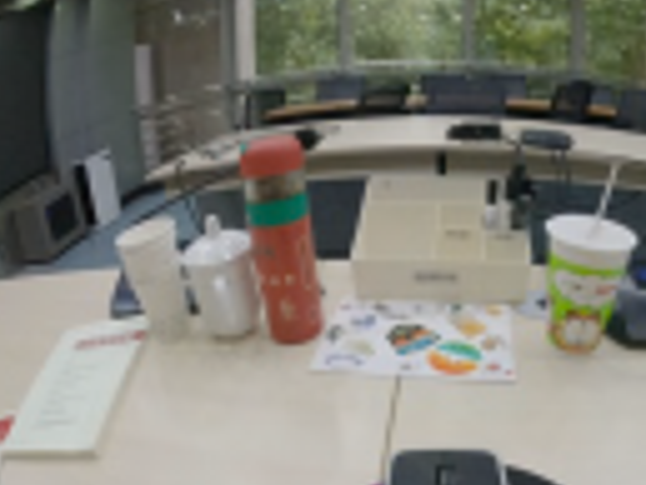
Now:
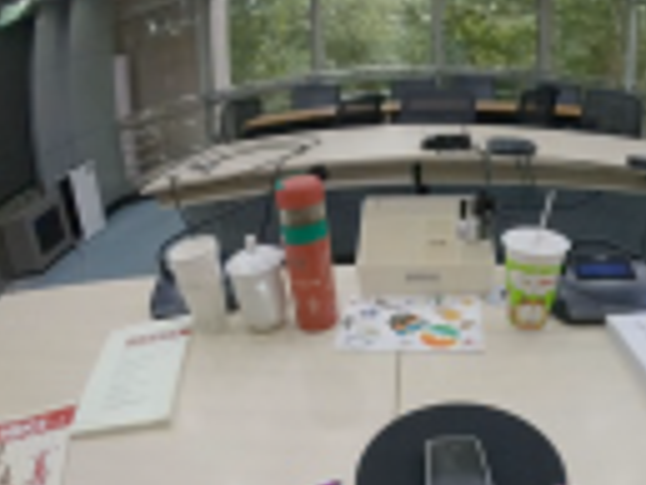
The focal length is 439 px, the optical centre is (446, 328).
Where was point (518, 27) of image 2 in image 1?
[549, 29]
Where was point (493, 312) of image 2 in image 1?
[527, 327]
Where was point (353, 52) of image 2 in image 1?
[383, 51]
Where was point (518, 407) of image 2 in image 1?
[561, 473]
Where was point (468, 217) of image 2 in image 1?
[498, 202]
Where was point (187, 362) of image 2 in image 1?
[133, 374]
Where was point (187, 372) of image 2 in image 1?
[131, 388]
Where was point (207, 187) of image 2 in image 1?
[216, 174]
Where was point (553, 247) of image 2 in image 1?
[616, 241]
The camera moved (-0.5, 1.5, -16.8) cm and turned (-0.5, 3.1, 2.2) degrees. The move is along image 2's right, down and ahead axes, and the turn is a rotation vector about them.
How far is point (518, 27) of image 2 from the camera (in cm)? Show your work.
Same point in image 1: (549, 29)
Lens distortion: too large to triangulate
Depth ≈ 431.4 cm
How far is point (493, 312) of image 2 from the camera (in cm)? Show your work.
Same point in image 1: (527, 327)
Lens distortion: small
With the camera's turn undone = (527, 327) rotated by (0.5, -3.1, -2.2) degrees = (502, 321)
Shift in x = 502 - 493 = 9 px, too small to triangulate
Depth ≈ 67.8 cm
